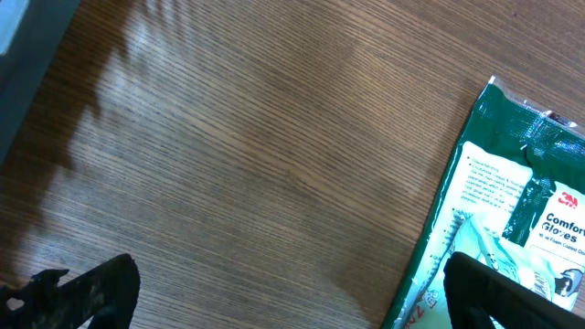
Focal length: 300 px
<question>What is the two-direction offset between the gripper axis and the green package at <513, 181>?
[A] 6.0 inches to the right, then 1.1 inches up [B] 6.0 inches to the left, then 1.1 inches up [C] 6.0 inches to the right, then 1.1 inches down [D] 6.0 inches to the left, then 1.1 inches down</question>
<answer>[C]</answer>
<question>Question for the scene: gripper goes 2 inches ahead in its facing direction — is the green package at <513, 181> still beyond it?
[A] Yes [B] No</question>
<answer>[A]</answer>
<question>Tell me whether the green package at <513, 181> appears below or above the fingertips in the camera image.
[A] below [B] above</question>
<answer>[B]</answer>
